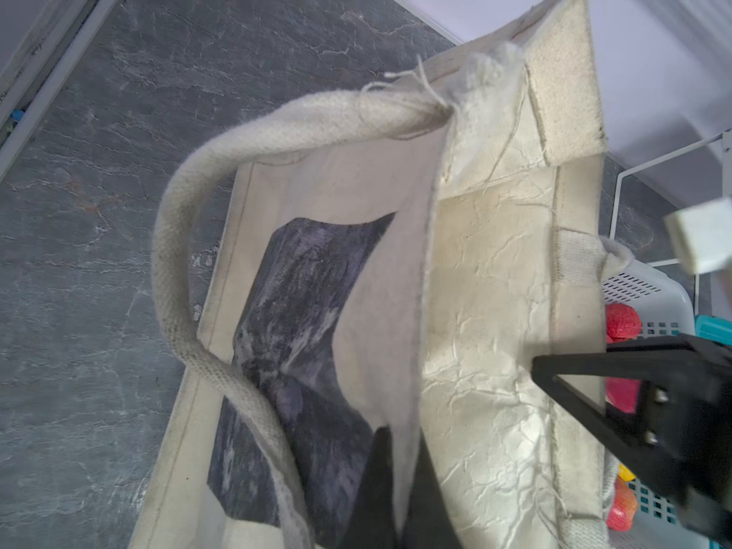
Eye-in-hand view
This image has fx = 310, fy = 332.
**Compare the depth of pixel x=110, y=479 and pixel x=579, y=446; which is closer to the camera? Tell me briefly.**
Pixel x=579, y=446, I think.

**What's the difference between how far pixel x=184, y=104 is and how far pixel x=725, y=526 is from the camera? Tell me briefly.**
I'd say 0.22 m.

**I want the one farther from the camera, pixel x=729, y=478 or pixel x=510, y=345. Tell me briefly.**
My answer is pixel x=510, y=345.

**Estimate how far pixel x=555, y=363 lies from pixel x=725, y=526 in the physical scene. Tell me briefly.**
It's about 0.09 m.

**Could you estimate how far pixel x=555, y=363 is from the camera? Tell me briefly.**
Looks like 0.19 m.

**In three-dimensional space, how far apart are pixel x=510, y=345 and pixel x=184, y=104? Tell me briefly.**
roughly 0.38 m

